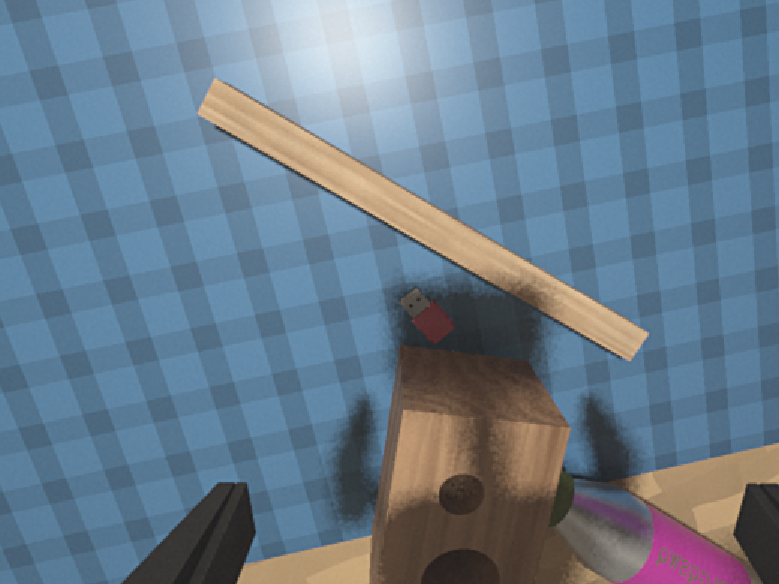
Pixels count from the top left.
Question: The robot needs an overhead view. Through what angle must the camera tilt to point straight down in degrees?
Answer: roughly 15 degrees

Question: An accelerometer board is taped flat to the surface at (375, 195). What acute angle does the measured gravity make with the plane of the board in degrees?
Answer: roughly 90 degrees

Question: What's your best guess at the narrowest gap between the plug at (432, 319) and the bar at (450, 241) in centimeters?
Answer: roughly 2.3 centimeters

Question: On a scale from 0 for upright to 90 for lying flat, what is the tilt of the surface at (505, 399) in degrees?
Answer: roughly 0 degrees

